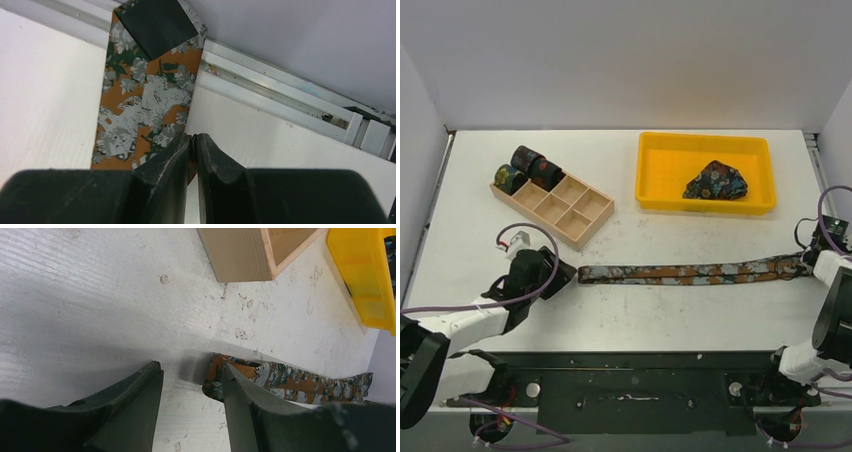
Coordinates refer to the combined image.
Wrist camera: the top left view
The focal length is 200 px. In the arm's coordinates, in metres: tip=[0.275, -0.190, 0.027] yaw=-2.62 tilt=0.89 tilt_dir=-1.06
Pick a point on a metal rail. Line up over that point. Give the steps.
Metal rail: pixel (280, 100)
Going straight down, the gripper lands at: (192, 133)
Offset right in the picture ≈ 0.085 m
Offset up in the picture ≈ 0.031 m
Picture right, in the arm's axes = (cos(yaw), sin(yaw)) = (cos(-2.62), sin(-2.62)) = (-0.867, -0.498)
Picture up, in the arm's axes = (-sin(yaw), cos(yaw)) = (0.498, -0.867)
Move = offset right × picture right + offset up × picture up = 0.085 × (-0.867, -0.498) + 0.031 × (0.498, -0.867) = (-0.058, -0.069) m
Goal = tip + move = (0.275, -0.190) + (-0.058, -0.069) = (0.217, -0.259) m
Distance to move = √((-0.058)² + (-0.069)²) = 0.090 m
Lined up to begin with (within 0.02 m)? 0.090 ≥ 0.02, so no
